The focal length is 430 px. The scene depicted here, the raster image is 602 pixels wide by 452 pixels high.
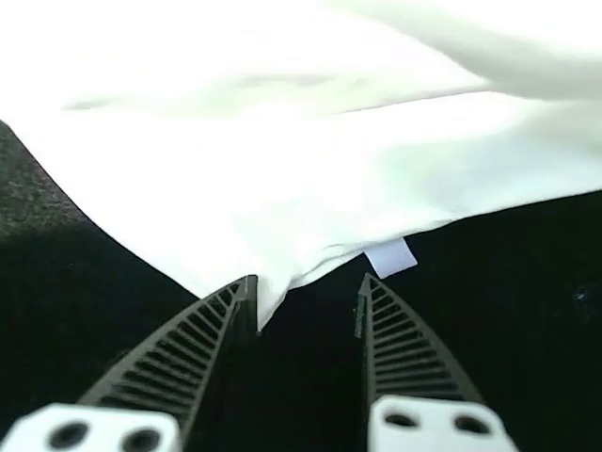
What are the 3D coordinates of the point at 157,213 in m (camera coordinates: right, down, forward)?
(-0.047, -0.002, 0.149)

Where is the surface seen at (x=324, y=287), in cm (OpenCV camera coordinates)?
(1.2, 2.4, 15.0)

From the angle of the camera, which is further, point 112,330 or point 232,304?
point 112,330

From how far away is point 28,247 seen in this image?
5.97 inches

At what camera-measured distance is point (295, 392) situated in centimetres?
17.5

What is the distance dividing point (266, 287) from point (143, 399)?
0.07 m

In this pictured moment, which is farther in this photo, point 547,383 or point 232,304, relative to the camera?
point 547,383

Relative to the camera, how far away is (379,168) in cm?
14.0

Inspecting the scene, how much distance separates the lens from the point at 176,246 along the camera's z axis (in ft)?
0.49

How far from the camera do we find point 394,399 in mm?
80

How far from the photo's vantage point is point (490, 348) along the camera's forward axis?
166 millimetres

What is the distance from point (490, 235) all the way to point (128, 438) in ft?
0.42

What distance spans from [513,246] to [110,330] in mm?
151

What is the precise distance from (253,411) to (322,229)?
0.289 ft

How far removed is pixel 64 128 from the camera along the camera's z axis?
0.14 meters

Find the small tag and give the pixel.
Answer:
[390,256]

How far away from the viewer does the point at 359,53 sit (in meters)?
0.13

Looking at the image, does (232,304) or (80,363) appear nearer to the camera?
(232,304)
